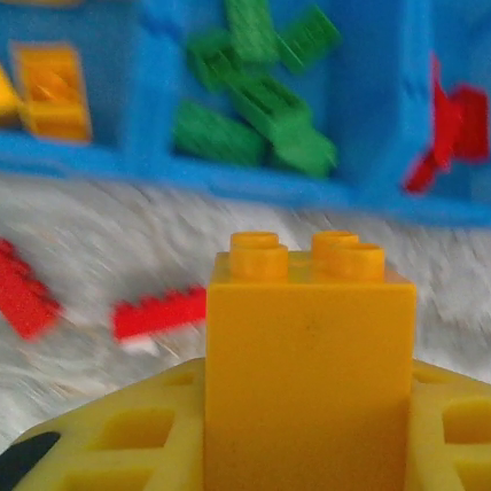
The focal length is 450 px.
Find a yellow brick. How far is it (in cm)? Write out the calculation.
Pixel: (312, 329)
Opposite edges: (207, 360), (411, 363)
Span in the image = sqrt((411 - 207)^2 + (363 - 360)^2) = 204 px
Physical span: about 3.0 cm
Distance from the camera = focal length * physical span / span in the image = 450 * 3.0 / 204 = 6.6 cm
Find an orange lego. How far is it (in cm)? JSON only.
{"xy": [54, 109], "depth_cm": 26.8}
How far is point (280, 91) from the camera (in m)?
0.321
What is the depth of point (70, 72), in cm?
27.2
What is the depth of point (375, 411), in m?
0.070
